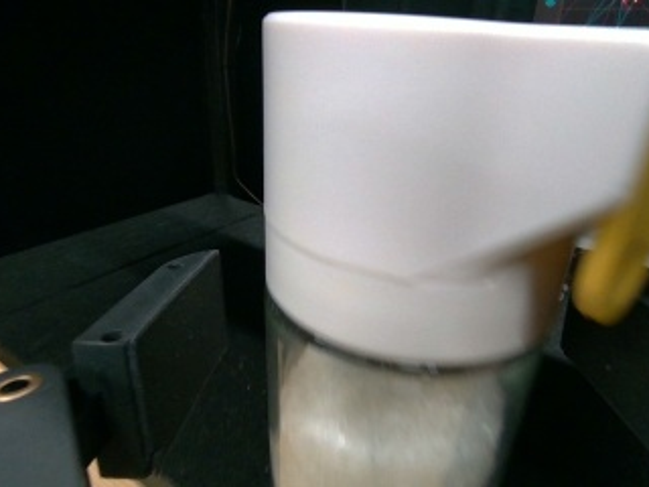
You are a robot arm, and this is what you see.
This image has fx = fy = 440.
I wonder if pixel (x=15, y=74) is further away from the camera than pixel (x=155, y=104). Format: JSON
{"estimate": false}

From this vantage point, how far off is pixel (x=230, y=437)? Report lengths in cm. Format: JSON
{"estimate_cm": 34.6}

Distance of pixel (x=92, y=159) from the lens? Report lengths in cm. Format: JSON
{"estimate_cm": 68.8}

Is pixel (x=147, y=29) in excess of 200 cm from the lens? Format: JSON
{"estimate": false}

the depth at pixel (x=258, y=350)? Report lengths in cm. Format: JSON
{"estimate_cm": 44.4}

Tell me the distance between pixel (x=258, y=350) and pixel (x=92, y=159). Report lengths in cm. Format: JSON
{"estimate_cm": 44.0}

